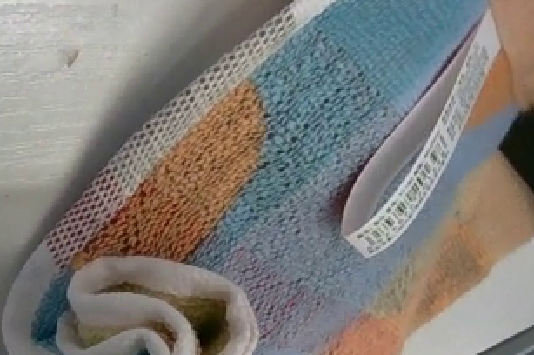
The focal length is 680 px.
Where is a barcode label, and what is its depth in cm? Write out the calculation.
Pixel: (387, 225)
Edges: (364, 252), (499, 39)
Span in pixels = sqrt((499 - 364)**2 + (252 - 39)**2) = 252 px
True span ~ 5.4 cm
Depth = focal length * true span / span in pixels = 680 * 5.4 / 252 = 14.6 cm
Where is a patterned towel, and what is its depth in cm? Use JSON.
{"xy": [200, 281], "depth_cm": 12.6}
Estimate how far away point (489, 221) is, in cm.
18.8
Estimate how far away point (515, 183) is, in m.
0.186
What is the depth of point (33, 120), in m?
0.114
